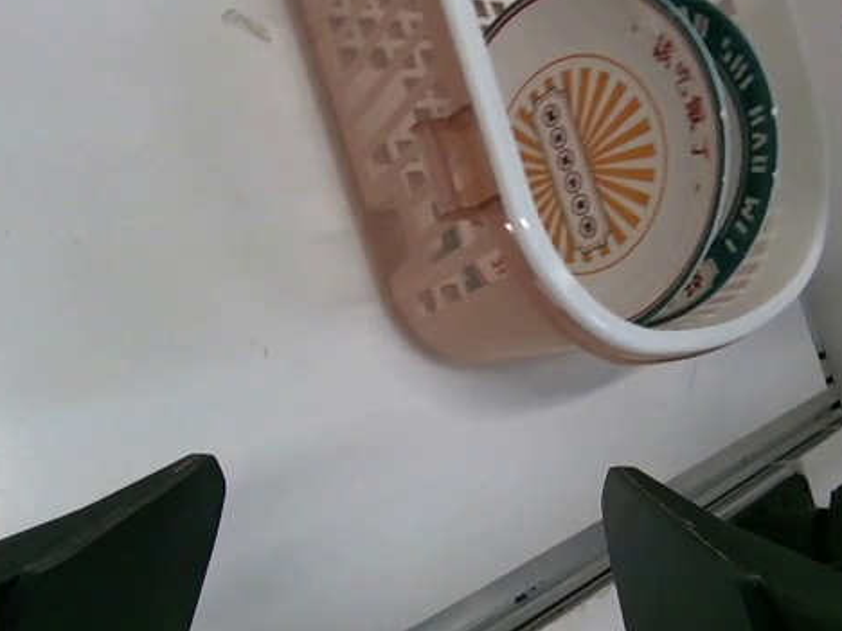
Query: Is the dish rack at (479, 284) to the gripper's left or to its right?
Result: That's right.
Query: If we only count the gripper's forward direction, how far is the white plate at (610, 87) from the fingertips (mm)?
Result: About 289 mm, forward only.
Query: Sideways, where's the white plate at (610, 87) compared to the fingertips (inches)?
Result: 3.8 in to the right, more or less.
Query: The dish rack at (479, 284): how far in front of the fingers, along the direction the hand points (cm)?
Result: About 19.0 cm.
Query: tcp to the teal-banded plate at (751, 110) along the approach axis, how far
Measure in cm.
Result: About 26.1 cm.
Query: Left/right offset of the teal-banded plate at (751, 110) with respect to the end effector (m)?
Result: Looks like 0.165 m to the right.
